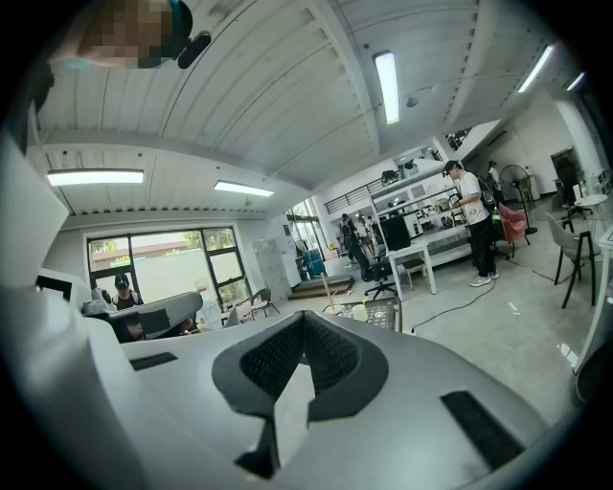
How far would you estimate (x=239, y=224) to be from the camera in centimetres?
390.1

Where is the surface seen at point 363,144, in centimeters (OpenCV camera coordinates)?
(115.2, -203.2, 255.4)

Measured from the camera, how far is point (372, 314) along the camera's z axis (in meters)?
0.893

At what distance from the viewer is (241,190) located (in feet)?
7.507

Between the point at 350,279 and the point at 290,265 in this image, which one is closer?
the point at 350,279

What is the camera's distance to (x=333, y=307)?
1.102 meters

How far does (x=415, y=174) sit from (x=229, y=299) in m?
5.008

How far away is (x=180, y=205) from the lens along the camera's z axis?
238.5 centimetres

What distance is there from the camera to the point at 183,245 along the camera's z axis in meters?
2.824

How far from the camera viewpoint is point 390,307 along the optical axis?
87.3cm

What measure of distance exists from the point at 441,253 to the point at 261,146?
4005mm

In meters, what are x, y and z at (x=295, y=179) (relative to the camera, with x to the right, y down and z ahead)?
(-0.284, -1.466, 3.214)

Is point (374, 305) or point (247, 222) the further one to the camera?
point (247, 222)

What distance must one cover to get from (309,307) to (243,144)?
321.5 centimetres

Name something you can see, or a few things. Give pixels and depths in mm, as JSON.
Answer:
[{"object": "table", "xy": [380, 313], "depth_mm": 859}, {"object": "cup", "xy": [361, 311], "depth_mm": 840}]

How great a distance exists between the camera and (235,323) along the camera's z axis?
1.593 meters

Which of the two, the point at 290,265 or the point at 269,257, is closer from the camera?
the point at 269,257

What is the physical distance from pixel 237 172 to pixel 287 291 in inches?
127.82
